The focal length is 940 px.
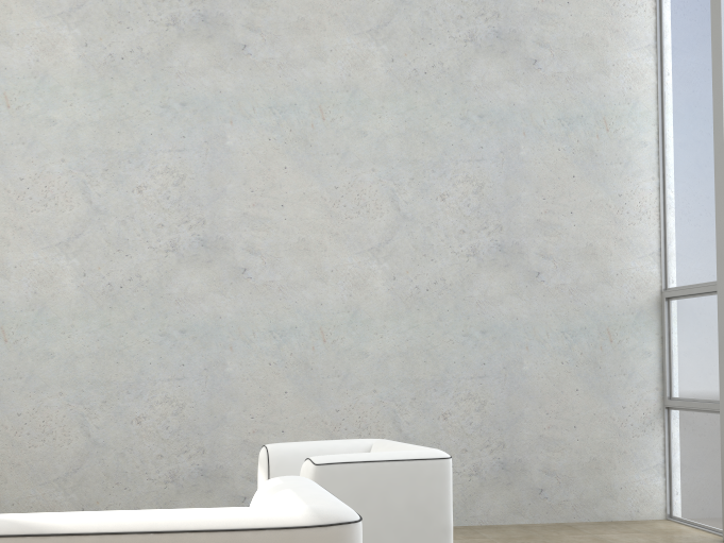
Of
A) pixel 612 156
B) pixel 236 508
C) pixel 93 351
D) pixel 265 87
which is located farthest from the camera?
pixel 612 156

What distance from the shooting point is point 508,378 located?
21.4 feet

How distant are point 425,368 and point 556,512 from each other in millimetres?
1361

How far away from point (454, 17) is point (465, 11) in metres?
0.09

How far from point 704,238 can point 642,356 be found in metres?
0.94

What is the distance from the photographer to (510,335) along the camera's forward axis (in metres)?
6.55

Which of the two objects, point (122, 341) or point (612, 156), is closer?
point (122, 341)

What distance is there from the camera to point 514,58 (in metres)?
6.75

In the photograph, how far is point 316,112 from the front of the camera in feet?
21.0

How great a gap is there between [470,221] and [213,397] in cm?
213

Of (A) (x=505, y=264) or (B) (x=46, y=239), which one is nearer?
(B) (x=46, y=239)

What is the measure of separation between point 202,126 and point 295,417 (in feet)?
6.60

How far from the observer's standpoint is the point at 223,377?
241 inches

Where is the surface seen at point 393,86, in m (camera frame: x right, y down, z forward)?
(0.21, -1.26, 6.54)

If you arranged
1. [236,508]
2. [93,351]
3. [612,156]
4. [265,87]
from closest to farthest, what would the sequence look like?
[236,508]
[93,351]
[265,87]
[612,156]

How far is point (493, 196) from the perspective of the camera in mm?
6621

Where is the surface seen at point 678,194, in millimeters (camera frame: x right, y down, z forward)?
(2197, -527, 6703)

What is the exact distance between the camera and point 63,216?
6.00 meters

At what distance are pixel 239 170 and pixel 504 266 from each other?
1.93m

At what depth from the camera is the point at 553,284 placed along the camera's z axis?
262 inches

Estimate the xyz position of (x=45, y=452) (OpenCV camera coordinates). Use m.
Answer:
(-2.00, 1.14, 5.83)

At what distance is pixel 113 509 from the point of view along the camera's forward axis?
5.88 metres

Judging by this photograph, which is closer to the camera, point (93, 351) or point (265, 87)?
point (93, 351)
